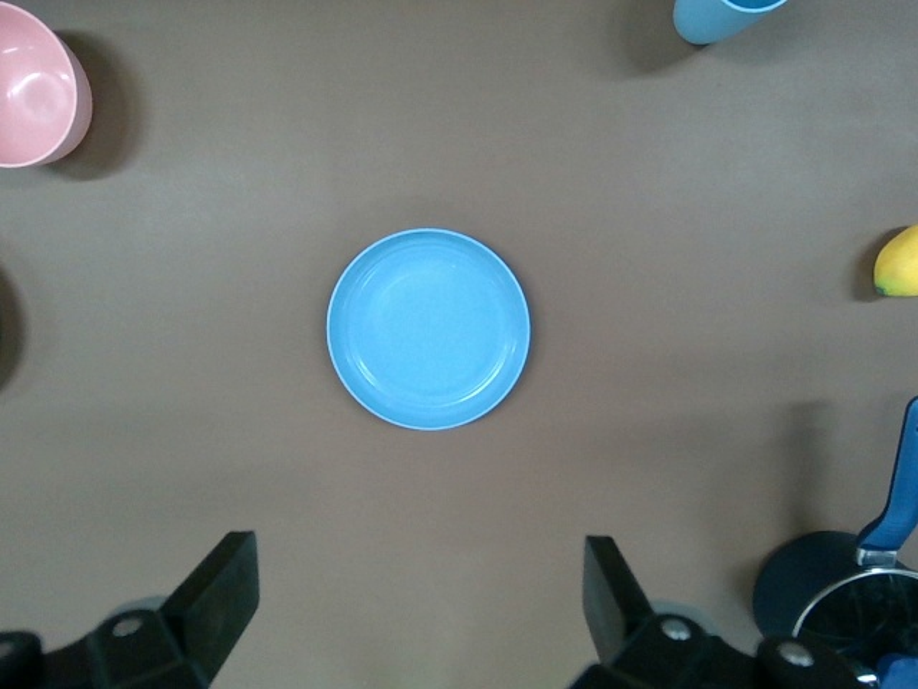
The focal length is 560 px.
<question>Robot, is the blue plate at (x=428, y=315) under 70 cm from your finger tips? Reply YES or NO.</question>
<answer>YES</answer>
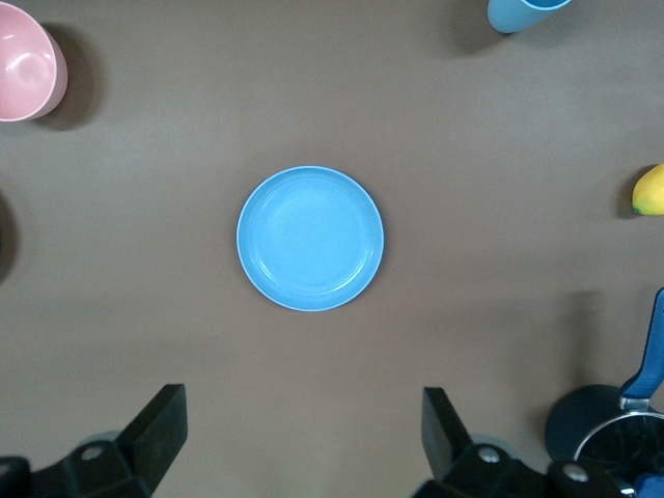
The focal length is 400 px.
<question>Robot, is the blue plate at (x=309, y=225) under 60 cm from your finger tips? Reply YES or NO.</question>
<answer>YES</answer>
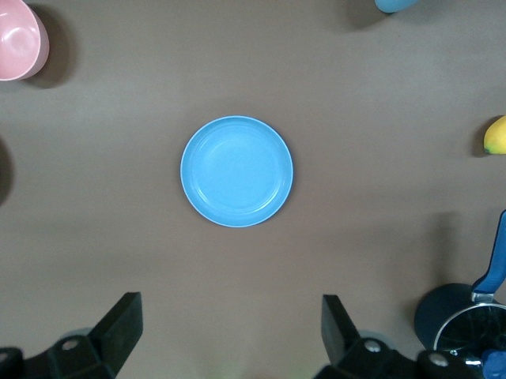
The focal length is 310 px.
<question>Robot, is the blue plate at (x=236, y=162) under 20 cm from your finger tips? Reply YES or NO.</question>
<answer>NO</answer>
